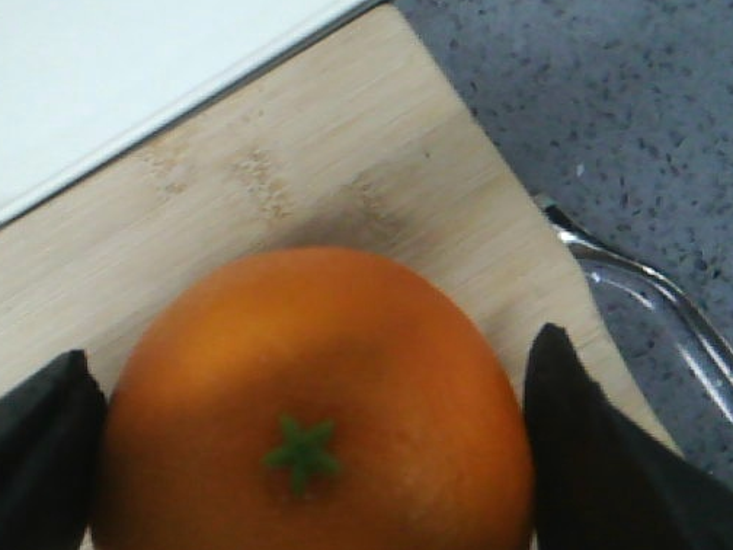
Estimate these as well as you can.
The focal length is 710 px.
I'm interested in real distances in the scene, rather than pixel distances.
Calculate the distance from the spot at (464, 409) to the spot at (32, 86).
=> 15 centimeters.
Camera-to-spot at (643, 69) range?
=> 18 centimeters.
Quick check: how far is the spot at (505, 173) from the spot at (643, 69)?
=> 5 centimeters.
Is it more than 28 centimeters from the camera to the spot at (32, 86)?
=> Nope.
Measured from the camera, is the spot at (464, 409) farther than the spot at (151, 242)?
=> Nope.
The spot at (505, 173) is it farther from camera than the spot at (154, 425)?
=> Yep.
